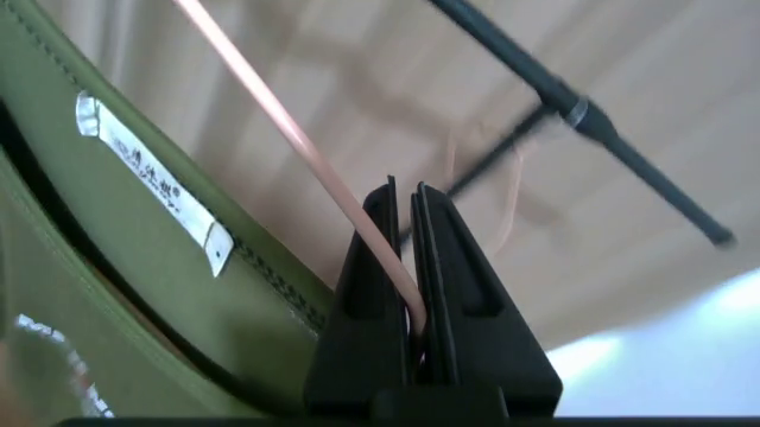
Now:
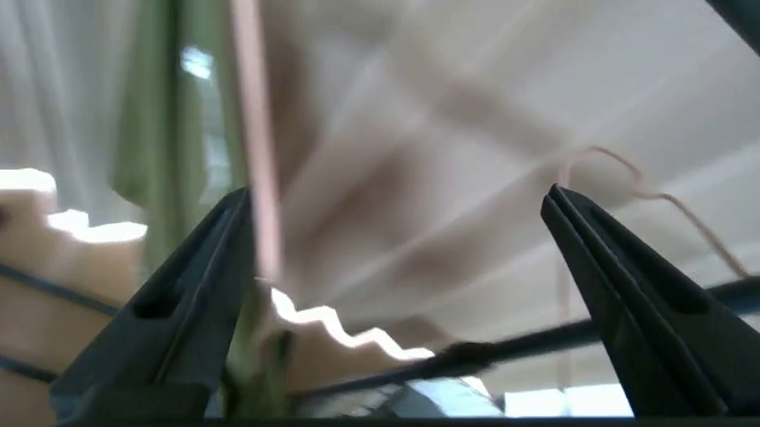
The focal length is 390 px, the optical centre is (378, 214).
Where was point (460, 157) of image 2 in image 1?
[387, 137]
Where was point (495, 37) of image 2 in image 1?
[397, 48]
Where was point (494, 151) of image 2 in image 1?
[409, 131]
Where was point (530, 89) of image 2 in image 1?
[424, 83]
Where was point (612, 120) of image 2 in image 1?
[477, 103]
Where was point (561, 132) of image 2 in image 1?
[449, 114]
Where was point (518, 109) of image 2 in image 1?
[419, 98]
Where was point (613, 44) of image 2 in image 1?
[464, 51]
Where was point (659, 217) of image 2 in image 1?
[530, 182]
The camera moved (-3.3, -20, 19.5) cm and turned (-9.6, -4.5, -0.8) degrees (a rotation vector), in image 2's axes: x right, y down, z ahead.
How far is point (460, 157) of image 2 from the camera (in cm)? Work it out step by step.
Same point in image 1: (387, 137)
Lens distortion: small
Without the rotation = (387, 137) rotated by (9.6, 4.5, 0.8) degrees = (421, 66)
Disparity in y = 66 - 157 = -91 px
Pixels from centre = 66 - 214 = -148 px
Depth = (focal length * move down - pixels from centre * move ahead) / disparity = (390 * (-20) - (-148) * 19.5) / (-91) = (-7800 - (-2886)) / (-91) = -4914 / (-91) = 54.0 cm
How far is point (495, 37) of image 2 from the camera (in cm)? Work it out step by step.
Same point in image 1: (397, 48)
Lens distortion: small
Without the rotation = (397, 48) rotated by (9.6, 4.5, 0.8) degrees = (434, -37)
Disparity in y = -37 - 37 = -74 px
Pixels from centre = -37 - 214 = -251 px
Depth = (focal length * move down - pixels from centre * move ahead) / disparity = (390 * (-20) - (-251) * 19.5) / (-74) = (-7800 - (-4894.5)) / (-74) = -2905.5 / (-74) = 39.3 cm
